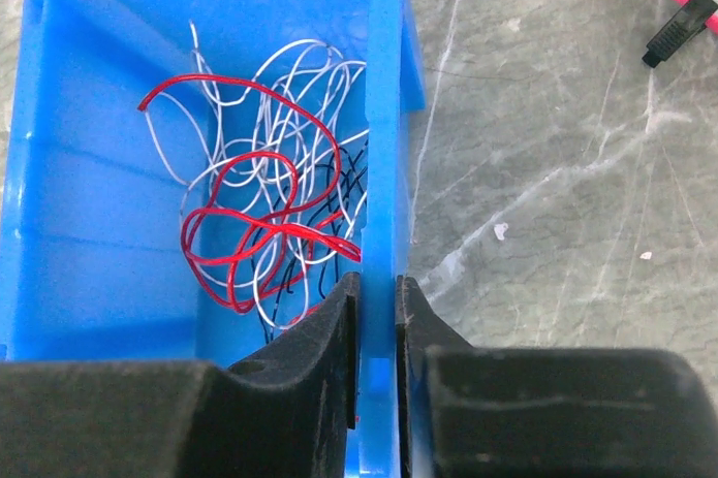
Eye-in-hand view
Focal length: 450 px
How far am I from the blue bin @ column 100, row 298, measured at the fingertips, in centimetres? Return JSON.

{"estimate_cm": 14.0}

